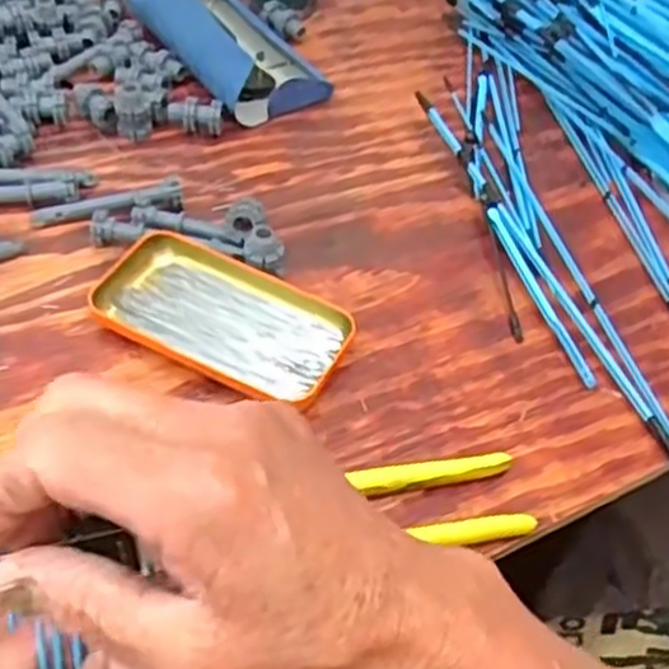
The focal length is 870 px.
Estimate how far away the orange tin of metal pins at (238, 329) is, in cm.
50.9
